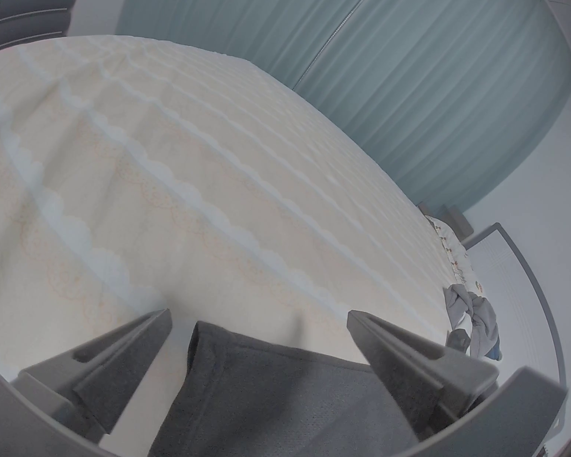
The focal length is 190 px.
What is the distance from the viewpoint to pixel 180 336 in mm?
81

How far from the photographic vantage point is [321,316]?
0.487ft

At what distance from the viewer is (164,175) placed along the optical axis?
0.13 metres

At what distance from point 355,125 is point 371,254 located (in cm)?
121.7

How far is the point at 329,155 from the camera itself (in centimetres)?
43.2

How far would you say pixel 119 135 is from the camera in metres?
0.11

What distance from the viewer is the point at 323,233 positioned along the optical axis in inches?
8.55

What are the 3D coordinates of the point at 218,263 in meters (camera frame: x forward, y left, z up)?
(0.119, 0.043, -0.023)

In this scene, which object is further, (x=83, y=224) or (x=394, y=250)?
(x=394, y=250)

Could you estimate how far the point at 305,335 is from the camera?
0.13 metres

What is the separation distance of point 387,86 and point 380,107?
0.14 metres

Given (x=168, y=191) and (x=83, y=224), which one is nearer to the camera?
(x=83, y=224)

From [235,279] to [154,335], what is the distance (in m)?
0.06

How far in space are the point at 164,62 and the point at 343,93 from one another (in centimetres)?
114.0

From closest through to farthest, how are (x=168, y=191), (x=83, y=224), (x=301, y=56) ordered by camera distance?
(x=83, y=224), (x=168, y=191), (x=301, y=56)

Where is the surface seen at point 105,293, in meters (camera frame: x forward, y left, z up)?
(0.067, 0.087, -0.033)

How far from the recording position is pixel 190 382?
6.6 cm

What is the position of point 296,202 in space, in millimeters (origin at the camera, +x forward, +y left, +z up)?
(217, -12, 29)

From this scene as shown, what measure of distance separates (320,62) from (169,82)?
1157 mm

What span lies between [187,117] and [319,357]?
0.872 feet

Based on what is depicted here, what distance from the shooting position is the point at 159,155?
0.13 meters

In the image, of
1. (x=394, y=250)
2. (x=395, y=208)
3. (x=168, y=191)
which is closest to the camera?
(x=168, y=191)

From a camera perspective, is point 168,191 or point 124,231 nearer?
point 124,231
